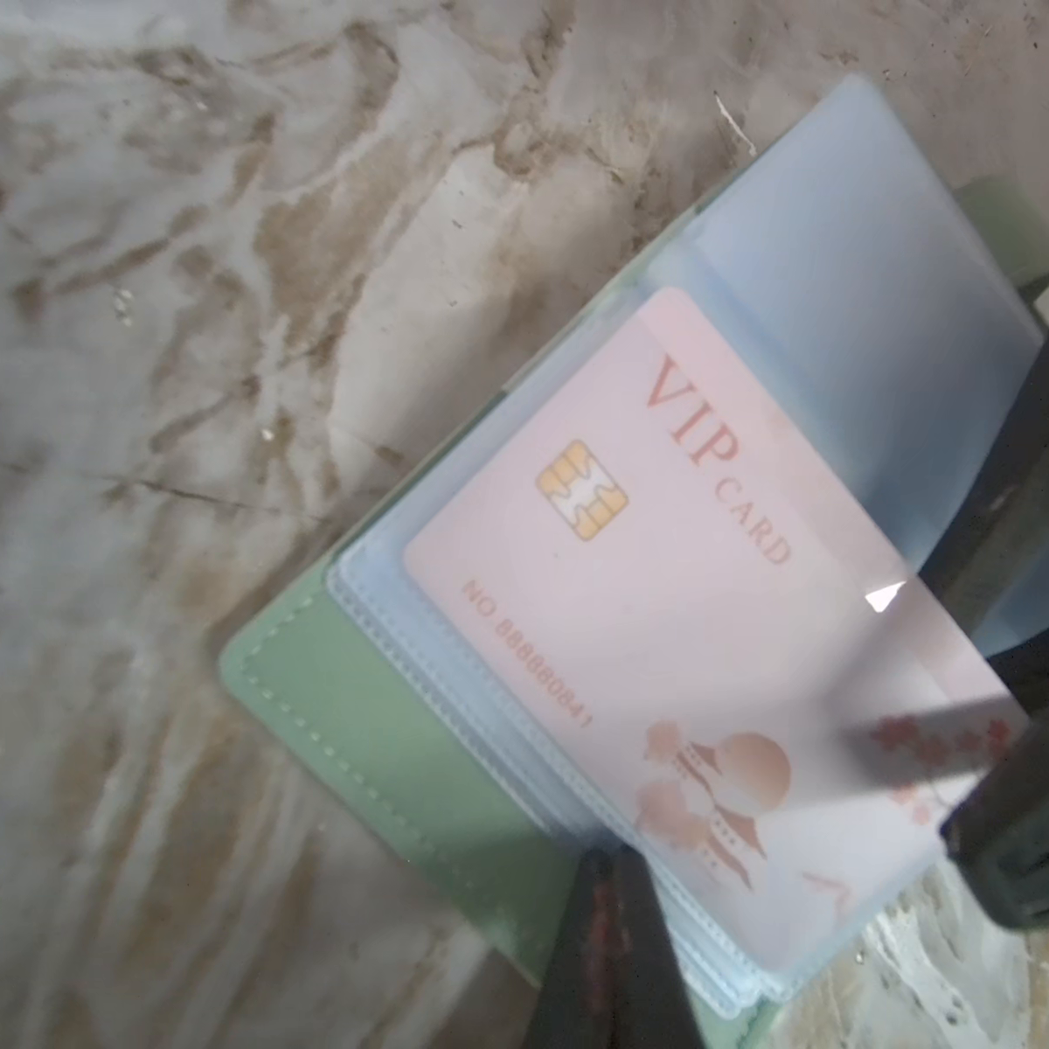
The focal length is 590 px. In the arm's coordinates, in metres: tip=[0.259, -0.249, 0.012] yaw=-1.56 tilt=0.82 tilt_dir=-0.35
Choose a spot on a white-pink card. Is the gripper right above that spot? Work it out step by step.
White-pink card: pixel (645, 591)
Where the gripper would land: (588, 886)
Gap right in the image ≈ -0.003 m
Gap up in the image ≈ 0.041 m
Image right, in the arm's axes = (cos(yaw), sin(yaw)) = (cos(-1.56), sin(-1.56)) = (0.011, -1.000)
Image up, in the arm's axes = (-sin(yaw), cos(yaw)) = (1.000, 0.011)
Move = gap right × image right + gap up × image up = -0.003 × (0.011, -1.000) + 0.041 × (1.000, 0.011) = (0.041, 0.003) m
New position = tip + move = (0.259, -0.249) + (0.041, 0.003) = (0.300, -0.246) m
Length of the move = √(0.041² + 0.003²) = 0.041 m
Lined up (within 0.02 m)? 0.041 ≥ 0.02, so no
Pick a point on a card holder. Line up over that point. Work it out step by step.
Card holder: pixel (326, 718)
Where the gripper would land: (588, 886)
Gap right in the image ≈ -0.044 m
Gap up in the image ≈ 0.025 m
Image right, in the arm's axes = (cos(yaw), sin(yaw)) = (cos(-1.56), sin(-1.56)) = (0.011, -1.000)
Image up, in the arm's axes = (-sin(yaw), cos(yaw)) = (1.000, 0.011)
Move = gap right × image right + gap up × image up = -0.044 × (0.011, -1.000) + 0.025 × (1.000, 0.011) = (0.025, 0.044) m
New position = tip + move = (0.259, -0.249) + (0.025, 0.044) = (0.284, -0.205) m
Length of the move = √(0.025² + 0.044²) = 0.051 m
Already lined up (within 0.02 m)? 0.051 ≥ 0.02, so no
